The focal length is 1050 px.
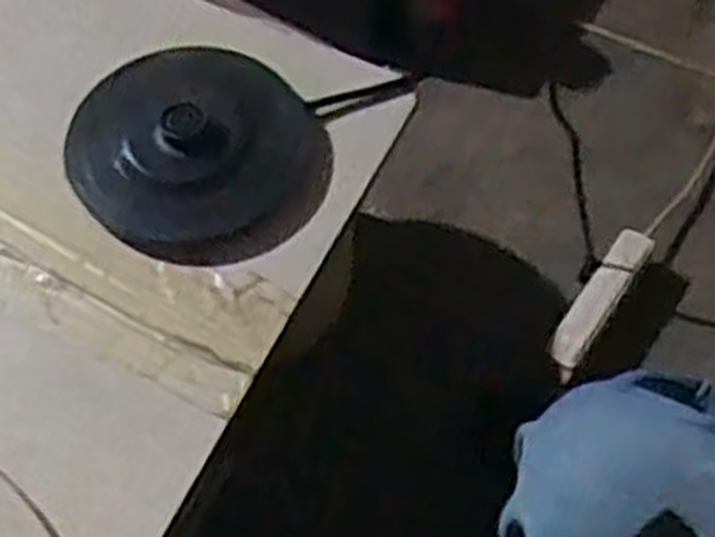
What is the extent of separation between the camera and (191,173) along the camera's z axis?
60.1cm

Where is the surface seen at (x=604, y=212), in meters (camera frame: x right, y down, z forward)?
(0.295, -0.067, 1.246)

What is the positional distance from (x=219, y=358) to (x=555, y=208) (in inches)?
24.07

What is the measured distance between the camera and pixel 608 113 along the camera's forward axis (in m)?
1.203

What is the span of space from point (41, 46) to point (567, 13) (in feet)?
2.268

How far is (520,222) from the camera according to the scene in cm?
110.6

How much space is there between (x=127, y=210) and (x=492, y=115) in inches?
24.12

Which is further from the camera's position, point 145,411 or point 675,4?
point 675,4

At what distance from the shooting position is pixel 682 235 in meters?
1.226

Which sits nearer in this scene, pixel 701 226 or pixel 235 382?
pixel 235 382

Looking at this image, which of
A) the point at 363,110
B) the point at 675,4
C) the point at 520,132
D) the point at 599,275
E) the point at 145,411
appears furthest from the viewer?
the point at 675,4

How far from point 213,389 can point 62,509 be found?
94 millimetres

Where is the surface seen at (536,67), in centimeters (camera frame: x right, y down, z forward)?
(20.3, -22.8, 117.9)

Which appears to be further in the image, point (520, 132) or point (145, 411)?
point (520, 132)

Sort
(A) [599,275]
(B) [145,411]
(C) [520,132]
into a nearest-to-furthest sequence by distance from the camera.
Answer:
1. (B) [145,411]
2. (A) [599,275]
3. (C) [520,132]

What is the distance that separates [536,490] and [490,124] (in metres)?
0.658

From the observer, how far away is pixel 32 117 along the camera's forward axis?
25.13 inches

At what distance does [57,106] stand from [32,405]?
19.0 cm

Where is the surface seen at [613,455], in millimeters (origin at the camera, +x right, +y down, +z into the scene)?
(120, 87, 498)

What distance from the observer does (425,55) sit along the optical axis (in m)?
1.173

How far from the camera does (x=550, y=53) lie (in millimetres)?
1176

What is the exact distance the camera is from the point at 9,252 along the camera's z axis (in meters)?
0.598

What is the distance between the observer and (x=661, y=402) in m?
0.537
